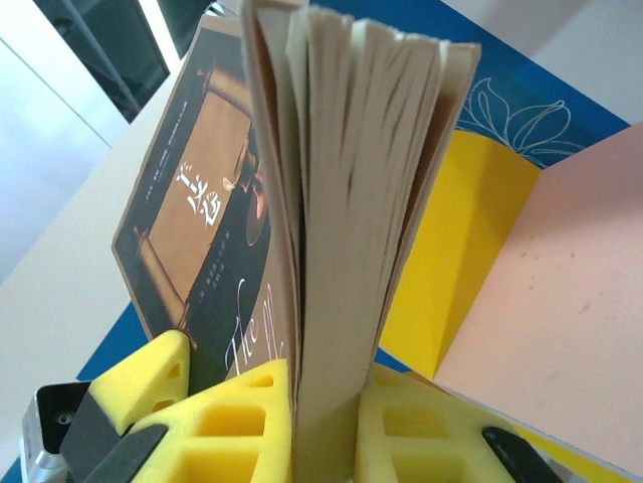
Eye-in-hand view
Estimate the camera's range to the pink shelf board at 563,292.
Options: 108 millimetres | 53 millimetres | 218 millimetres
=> 218 millimetres
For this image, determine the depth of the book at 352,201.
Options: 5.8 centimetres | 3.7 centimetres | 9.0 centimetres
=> 5.8 centimetres
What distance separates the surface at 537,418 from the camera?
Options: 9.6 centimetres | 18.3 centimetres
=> 18.3 centimetres
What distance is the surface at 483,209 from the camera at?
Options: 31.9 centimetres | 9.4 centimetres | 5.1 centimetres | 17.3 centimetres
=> 31.9 centimetres
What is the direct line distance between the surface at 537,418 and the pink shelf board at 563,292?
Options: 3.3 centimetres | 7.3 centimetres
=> 7.3 centimetres
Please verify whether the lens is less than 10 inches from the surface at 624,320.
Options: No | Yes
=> Yes
